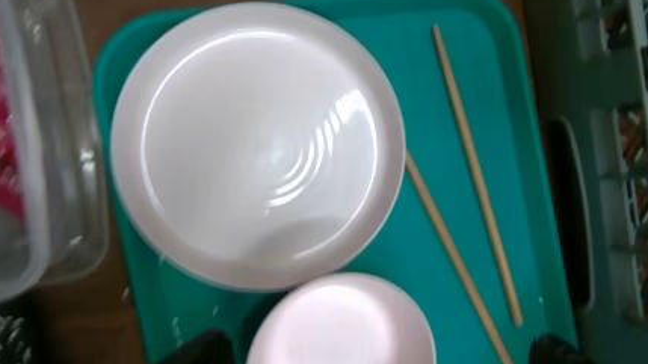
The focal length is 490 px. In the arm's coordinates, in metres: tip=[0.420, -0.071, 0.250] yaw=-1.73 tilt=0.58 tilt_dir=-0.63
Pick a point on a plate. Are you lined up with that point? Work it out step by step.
Plate: pixel (259, 141)
Spot straight below the gripper: (275, 246)
Offset right in the image ≈ -0.013 m
Offset up in the image ≈ 0.071 m
Image right, in the arm's axes = (cos(yaw), sin(yaw)) = (cos(-1.73), sin(-1.73)) = (-0.159, -0.987)
Image up, in the arm's axes = (-sin(yaw), cos(yaw)) = (0.987, -0.159)
Move = offset right · image right + offset up · image up = -0.013 · (-0.159, -0.987) + 0.071 · (0.987, -0.159) = (0.072, 0.002) m
New position = tip + move = (0.420, -0.071) + (0.072, 0.002) = (0.492, -0.069) m
Length of the move = √(0.072² + 0.002²) = 0.072 m
Lined up (within 0.02 m)? 0.072 ≥ 0.02, so no
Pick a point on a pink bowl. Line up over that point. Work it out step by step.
Pink bowl: pixel (338, 363)
Spot straight below the gripper: (275, 246)
Offset right in the image ≈ 0.045 m
Offset up in the image ≈ -0.083 m
Image right, in the arm's axes = (cos(yaw), sin(yaw)) = (cos(-1.73), sin(-1.73)) = (-0.159, -0.987)
Image up, in the arm's axes = (-sin(yaw), cos(yaw)) = (0.987, -0.159)
Move = offset right · image right + offset up · image up = 0.045 · (-0.159, -0.987) + (-0.083) · (0.987, -0.159) = (-0.089, -0.031) m
New position = tip + move = (0.420, -0.071) + (-0.089, -0.031) = (0.331, -0.102) m
Length of the move = √((-0.089)² + (-0.031)²) = 0.094 m
Lined up to begin with (within 0.02 m)? 0.094 ≥ 0.02, so no
